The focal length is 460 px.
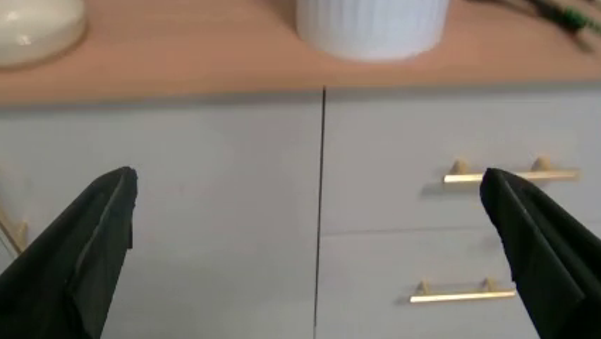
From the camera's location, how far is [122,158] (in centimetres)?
41.8

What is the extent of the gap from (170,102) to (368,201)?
0.725 ft

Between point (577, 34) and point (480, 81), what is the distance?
0.113 metres

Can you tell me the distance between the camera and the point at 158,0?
0.458 metres

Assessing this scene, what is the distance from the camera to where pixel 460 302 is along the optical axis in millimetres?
620

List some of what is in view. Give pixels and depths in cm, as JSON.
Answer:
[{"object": "dish", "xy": [14, 24], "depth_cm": 41.3}]

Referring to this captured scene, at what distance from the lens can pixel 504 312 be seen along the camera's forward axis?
650 mm

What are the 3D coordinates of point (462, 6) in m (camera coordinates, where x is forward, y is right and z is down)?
(0.455, 0.154, -0.156)

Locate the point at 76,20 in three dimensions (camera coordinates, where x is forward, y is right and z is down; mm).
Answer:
(383, -189, -125)

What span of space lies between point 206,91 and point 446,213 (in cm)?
29.1

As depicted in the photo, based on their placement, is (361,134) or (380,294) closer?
(361,134)

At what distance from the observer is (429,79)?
0.371 meters

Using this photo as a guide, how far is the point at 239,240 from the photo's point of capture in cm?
50.6

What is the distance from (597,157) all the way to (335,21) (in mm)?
303

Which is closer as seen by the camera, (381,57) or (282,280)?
(381,57)

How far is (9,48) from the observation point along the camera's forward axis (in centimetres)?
34.6

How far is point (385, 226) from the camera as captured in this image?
0.505 meters

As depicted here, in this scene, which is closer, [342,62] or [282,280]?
[342,62]
